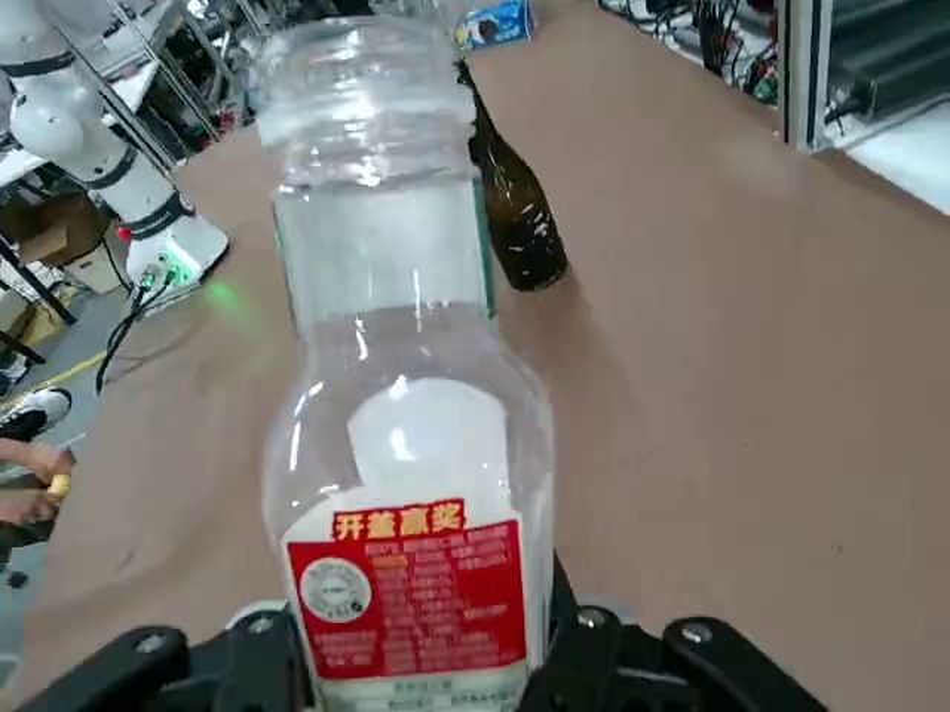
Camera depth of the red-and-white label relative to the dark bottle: closer.
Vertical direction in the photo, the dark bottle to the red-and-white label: down.
